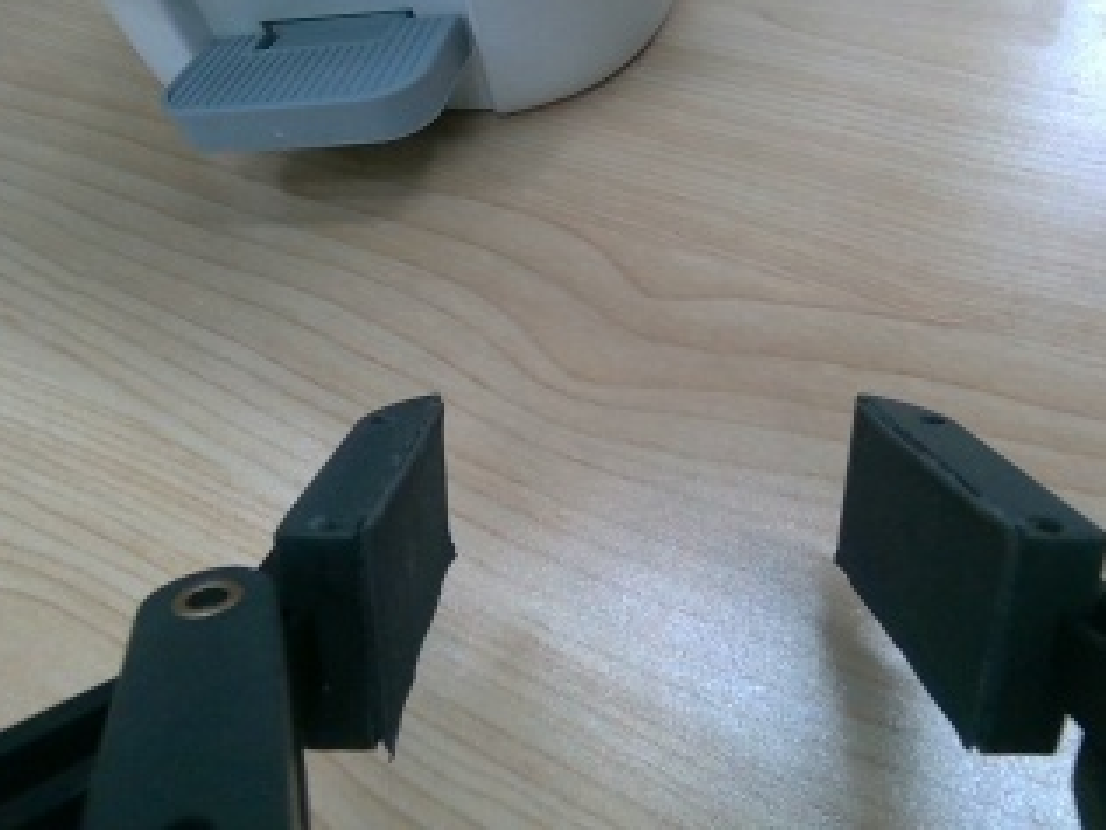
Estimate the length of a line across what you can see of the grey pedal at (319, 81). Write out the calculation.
Physical size ≈ 6.9 cm
Endpoints: (165, 92), (458, 73)
Size in pixels = √((458 − 165)² + (92 − 73)²) = 294 px
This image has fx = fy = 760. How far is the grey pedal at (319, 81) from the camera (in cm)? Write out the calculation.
Depth = focal length × physical size / size in pixels = 760 × 6.9 / 294 = 17.8 cm
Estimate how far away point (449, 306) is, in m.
0.17
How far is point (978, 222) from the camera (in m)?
0.16
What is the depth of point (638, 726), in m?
0.11
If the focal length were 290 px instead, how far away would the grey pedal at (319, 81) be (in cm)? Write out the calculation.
Depth = focal length × physical size / size in pixels = 290 × 6.9 / 294 = 6.8 cm
